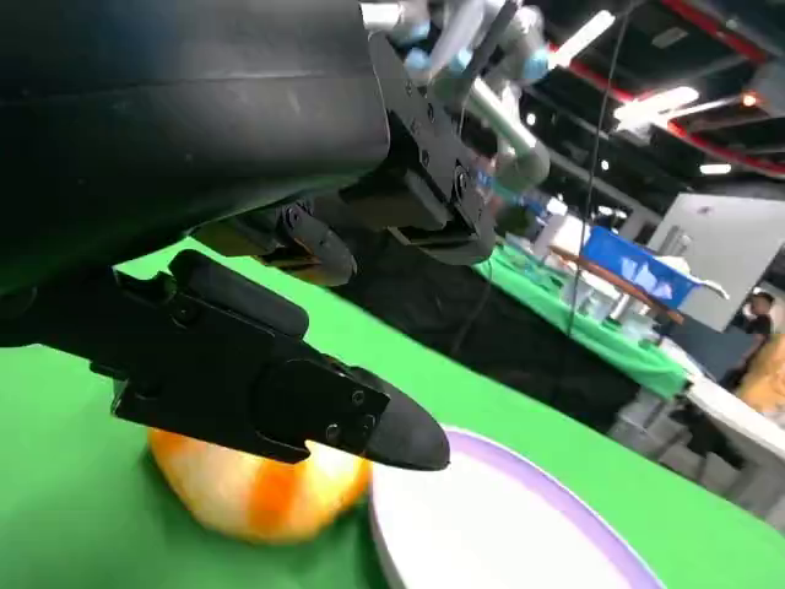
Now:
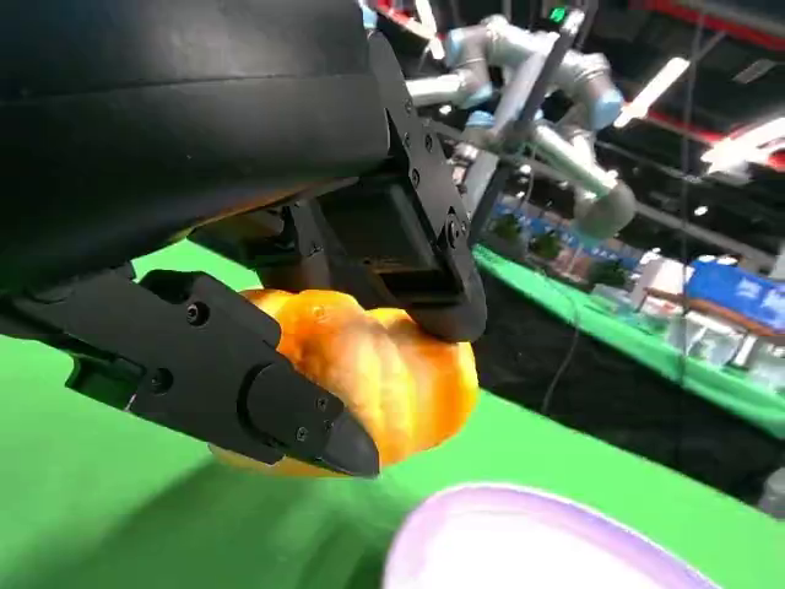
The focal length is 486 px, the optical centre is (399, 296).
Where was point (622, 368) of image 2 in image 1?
[522, 319]
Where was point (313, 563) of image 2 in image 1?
hidden
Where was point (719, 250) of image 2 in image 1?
[614, 204]
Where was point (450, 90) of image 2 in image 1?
[391, 21]
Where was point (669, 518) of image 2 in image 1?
[547, 446]
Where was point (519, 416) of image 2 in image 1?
[441, 364]
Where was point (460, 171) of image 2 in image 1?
hidden
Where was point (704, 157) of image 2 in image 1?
[615, 114]
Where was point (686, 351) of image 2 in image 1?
[575, 307]
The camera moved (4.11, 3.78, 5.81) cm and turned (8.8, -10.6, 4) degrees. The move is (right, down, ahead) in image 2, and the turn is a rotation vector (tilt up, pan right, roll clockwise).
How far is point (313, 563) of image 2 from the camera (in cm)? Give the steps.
Match in image 1: hidden, so can't triangulate
Depth ≈ 17.6 cm
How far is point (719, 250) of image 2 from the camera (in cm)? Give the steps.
Match in image 1: (614, 204)
Lens distortion: small
Without the rotation = (614, 204) rotated by (-8.8, 10.6, -4) degrees = (721, 255)
Parallax in y = 255 - 250 = 5 px, too small to triangulate
Depth ≈ 531.5 cm
